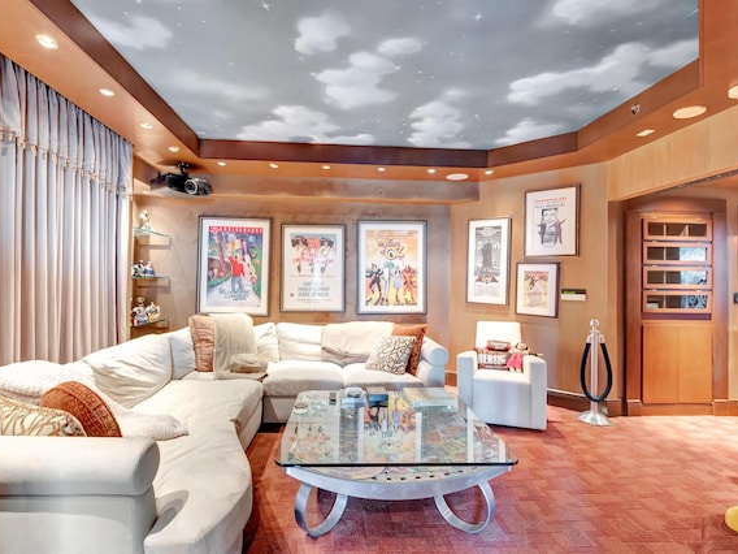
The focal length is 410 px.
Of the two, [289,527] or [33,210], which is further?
[33,210]

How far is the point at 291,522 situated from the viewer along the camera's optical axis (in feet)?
7.36

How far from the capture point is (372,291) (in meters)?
5.08

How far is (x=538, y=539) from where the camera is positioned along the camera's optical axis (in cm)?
214

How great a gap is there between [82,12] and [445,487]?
10.4ft

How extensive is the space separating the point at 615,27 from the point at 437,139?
1965 mm

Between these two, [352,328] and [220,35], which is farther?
[352,328]

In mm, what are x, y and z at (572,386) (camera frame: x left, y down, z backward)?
(-2151, 1162, -4340)

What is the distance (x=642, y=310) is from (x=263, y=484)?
13.0 ft

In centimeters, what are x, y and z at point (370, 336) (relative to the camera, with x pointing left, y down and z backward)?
(-2, 65, -447)

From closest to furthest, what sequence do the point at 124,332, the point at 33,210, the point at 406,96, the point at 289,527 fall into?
the point at 289,527, the point at 33,210, the point at 406,96, the point at 124,332

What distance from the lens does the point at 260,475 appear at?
2.76 metres

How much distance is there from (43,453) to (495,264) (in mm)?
4426

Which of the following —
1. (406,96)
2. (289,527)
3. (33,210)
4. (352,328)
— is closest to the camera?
(289,527)

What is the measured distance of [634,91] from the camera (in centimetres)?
306

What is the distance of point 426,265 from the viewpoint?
5.14 metres

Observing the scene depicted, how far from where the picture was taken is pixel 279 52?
2.57m

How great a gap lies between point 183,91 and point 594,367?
14.4ft

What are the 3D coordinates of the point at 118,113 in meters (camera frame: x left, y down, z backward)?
(1.91, -1.25, -3.07)

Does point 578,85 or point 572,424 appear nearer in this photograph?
point 578,85

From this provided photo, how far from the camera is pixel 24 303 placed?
257 centimetres

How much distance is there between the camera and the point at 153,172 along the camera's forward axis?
14.9 feet

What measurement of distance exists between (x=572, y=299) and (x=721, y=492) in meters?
2.03
